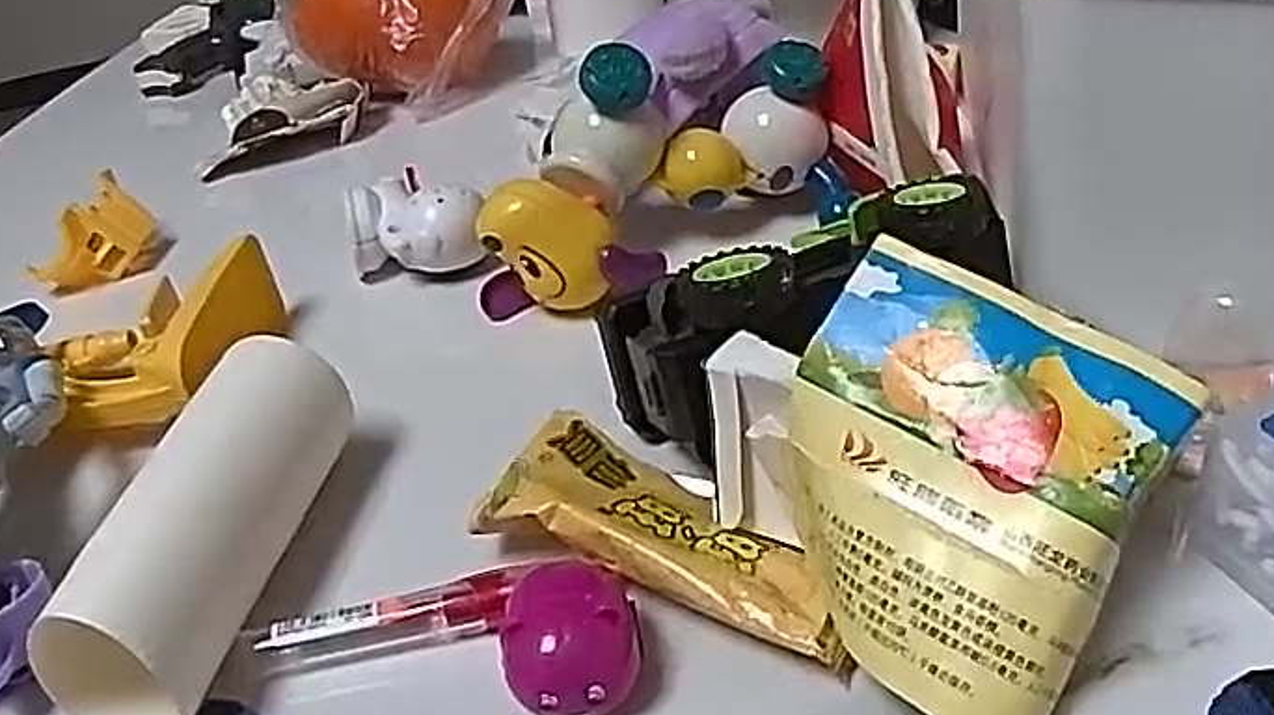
Question: Which direction, left or right, must x grow across the image so that the cream tube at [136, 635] gets a smaller x than the yellow packet at [975, 442]?
Answer: Right

Question: To shrink the gap between the yellow packet at [975, 442] and the cream tube, which way in the picture should the yellow packet at [975, 442] be slid, left or right?
Answer: Left

Question: Turn the image upside down: which of the cream tube or the yellow packet at [975, 442] would now appear lower?
Answer: The yellow packet

